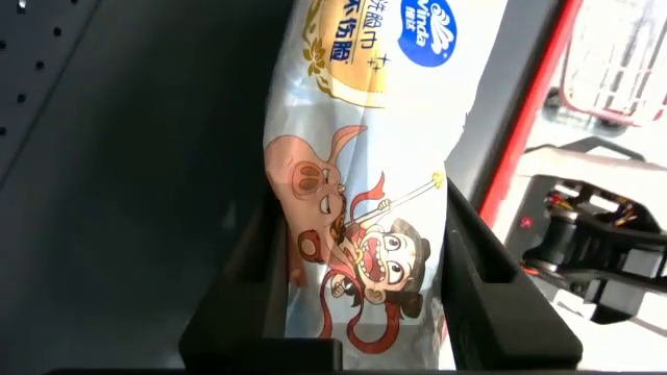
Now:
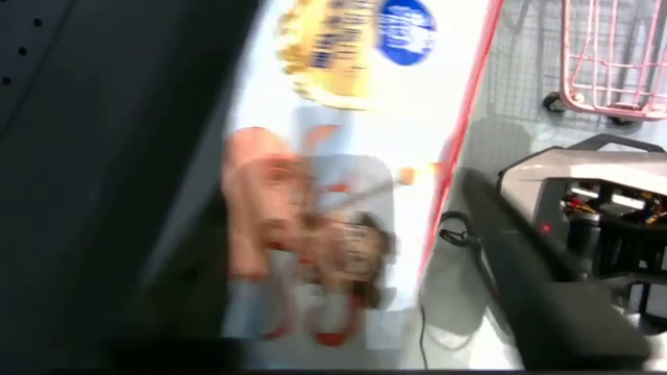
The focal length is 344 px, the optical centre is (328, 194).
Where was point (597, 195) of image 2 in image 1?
[578, 194]
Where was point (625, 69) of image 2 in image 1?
[622, 71]
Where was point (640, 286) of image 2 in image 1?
[598, 282]
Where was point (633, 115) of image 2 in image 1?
[623, 120]
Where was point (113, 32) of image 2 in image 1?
[159, 17]
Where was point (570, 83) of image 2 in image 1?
[570, 81]
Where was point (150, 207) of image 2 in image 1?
[199, 215]
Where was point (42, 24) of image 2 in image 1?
[82, 0]
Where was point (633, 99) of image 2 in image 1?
[625, 104]
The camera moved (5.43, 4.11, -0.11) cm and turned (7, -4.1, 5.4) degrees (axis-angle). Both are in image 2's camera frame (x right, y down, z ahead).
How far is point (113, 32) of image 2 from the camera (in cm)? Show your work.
Same point in image 1: (159, 17)
Lens distortion: small
Corrected for the turn = (159, 17) rotated by (-7, 4.1, -5.4) degrees = (183, 86)
Parallax in x = 183 - 113 = 70 px
Pixels from centre = 183 - 328 = -145 px
Depth = (focal length × move right - pixels from centre × move ahead) / parallax = (344 × 5.43 - (-145) × (-0.11)) / 70 = (1867.92 - 15.95) / 70 = 1851.97 / 70 = 26.5 cm
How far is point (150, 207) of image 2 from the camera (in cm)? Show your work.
Same point in image 1: (199, 215)
Lens distortion: small
Corrected for the turn = (199, 215) rotated by (-7, 4.1, -5.4) degrees = (229, 268)
Parallax in x = 229 - 150 = 79 px
Pixels from centre = 229 - 328 = -99 px
Depth = (focal length × move right - pixels from centre × move ahead) / parallax = (344 × 5.43 - (-99) × (-0.11)) / 79 = (1867.92 - 10.89) / 79 = 1857.03 / 79 = 23.5 cm
